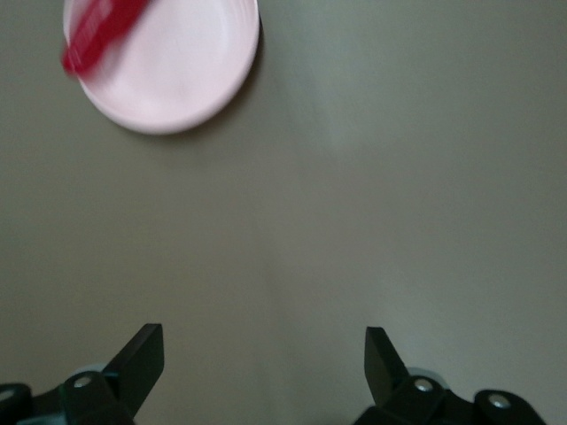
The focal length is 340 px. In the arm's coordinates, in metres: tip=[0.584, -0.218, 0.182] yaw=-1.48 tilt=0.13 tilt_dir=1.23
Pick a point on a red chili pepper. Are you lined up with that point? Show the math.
Red chili pepper: pixel (107, 19)
Going straight down, the gripper lands at: (297, 271)
Error right in the image ≈ -0.179 m
Error up in the image ≈ 0.252 m
Image right, in the arm's axes = (cos(yaw), sin(yaw)) = (cos(-1.48), sin(-1.48)) = (0.091, -0.996)
Image up, in the arm's axes = (-sin(yaw), cos(yaw)) = (0.996, 0.091)
Move = error right * image right + error up * image up = -0.179 * (0.091, -0.996) + 0.252 * (0.996, 0.091) = (0.235, 0.201) m
Target = tip + move = (0.584, -0.218) + (0.235, 0.201) = (0.819, -0.017) m
Distance to move = sqrt(0.235^2 + 0.201^2) = 0.309 m
Lined up (within 0.02 m)? 0.309 >= 0.02, so no
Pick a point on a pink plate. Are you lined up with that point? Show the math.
Pink plate: pixel (182, 64)
Going straight down, the gripper lands at: (297, 271)
Error right in the image ≈ -0.112 m
Error up in the image ≈ 0.212 m
Image right, in the arm's axes = (cos(yaw), sin(yaw)) = (cos(-1.48), sin(-1.48)) = (0.091, -0.996)
Image up, in the arm's axes = (-sin(yaw), cos(yaw)) = (0.996, 0.091)
Move = error right * image right + error up * image up = -0.112 * (0.091, -0.996) + 0.212 * (0.996, 0.091) = (0.201, 0.131) m
Target = tip + move = (0.584, -0.218) + (0.201, 0.131) = (0.785, -0.087) m
Distance to move = sqrt(0.201^2 + 0.131^2) = 0.240 m
Lined up (within 0.02 m)? 0.240 >= 0.02, so no
